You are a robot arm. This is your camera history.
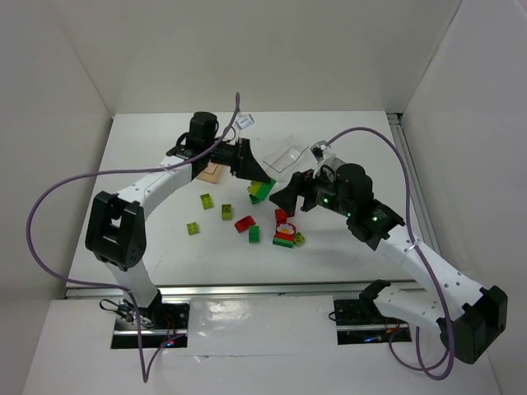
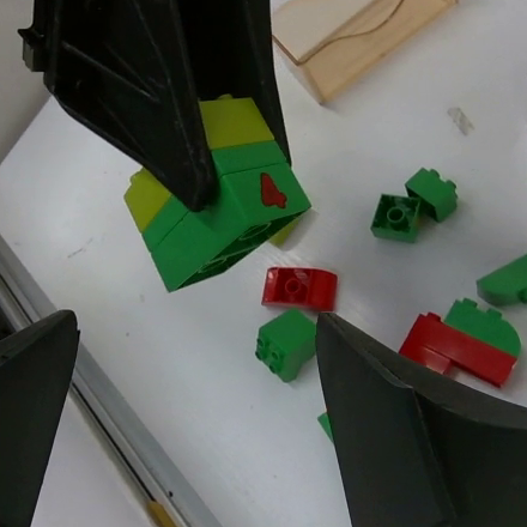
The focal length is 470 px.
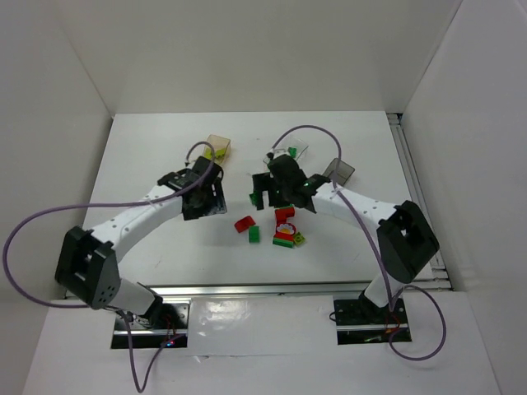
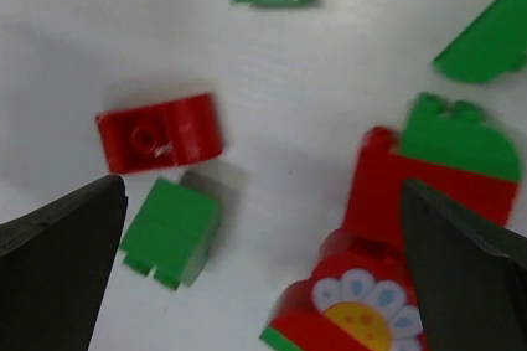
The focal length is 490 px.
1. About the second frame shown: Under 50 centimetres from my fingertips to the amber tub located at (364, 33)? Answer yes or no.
Yes
